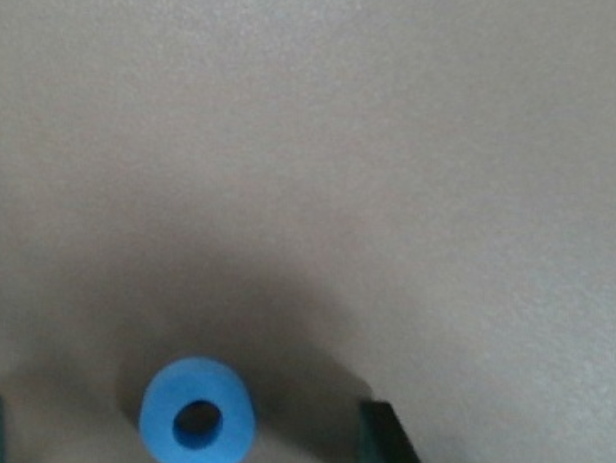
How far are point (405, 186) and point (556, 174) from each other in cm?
3.4

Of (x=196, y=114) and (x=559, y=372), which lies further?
(x=559, y=372)

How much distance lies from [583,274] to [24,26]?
13.7 cm

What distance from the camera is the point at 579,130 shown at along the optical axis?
0.152 metres

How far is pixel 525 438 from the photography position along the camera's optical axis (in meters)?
0.163

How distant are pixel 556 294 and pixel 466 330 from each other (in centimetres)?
2.2

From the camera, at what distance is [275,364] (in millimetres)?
152

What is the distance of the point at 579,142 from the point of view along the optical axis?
153 mm

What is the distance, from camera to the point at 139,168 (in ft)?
0.458

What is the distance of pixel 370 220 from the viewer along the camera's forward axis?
14.9 cm

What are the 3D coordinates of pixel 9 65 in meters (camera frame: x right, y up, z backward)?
(-0.064, 0.036, -0.132)

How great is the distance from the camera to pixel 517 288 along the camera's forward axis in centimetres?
15.6

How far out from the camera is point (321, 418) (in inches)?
6.11

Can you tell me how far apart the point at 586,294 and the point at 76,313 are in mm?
116

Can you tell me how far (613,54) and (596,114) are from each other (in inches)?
0.53

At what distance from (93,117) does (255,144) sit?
0.036m

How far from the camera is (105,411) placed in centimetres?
14.8

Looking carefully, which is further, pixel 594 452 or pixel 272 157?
pixel 594 452

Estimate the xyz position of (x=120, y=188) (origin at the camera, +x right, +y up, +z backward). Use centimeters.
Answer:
(-4.1, 0.9, -14.0)

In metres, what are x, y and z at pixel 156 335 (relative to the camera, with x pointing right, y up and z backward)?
(-0.035, -0.023, -0.146)
